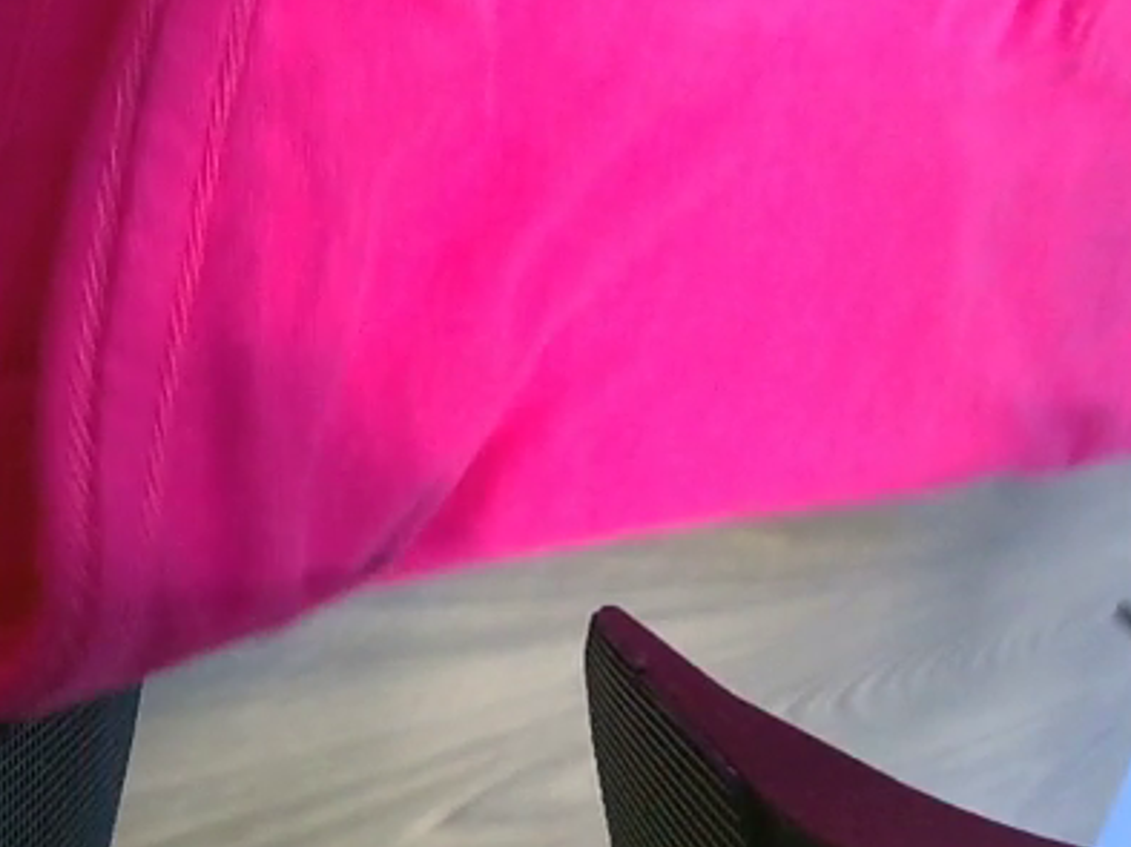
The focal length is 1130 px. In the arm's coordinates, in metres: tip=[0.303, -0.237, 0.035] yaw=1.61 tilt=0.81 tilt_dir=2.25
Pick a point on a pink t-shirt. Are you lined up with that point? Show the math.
Pink t-shirt: at (440, 182)
Going straight down, the gripper lands at: (331, 624)
Offset right in the image ≈ 0.024 m
Offset up in the image ≈ 0.055 m
Image right, in the arm's axes = (cos(yaw), sin(yaw)) = (cos(1.61), sin(1.61)) = (-0.039, 0.999)
Image up, in the arm's axes = (-sin(yaw), cos(yaw)) = (-0.999, -0.039)
Move = offset right × image right + offset up × image up = 0.024 × (-0.039, 0.999) + 0.055 × (-0.999, -0.039) = (-0.056, 0.022) m
Goal = tip + move = (0.303, -0.237) + (-0.056, 0.022) = (0.247, -0.215) m
Length of the move = √((-0.056)² + 0.022²) = 0.060 m
Lined up (within 0.02 m)? 0.060 ≥ 0.02, so no
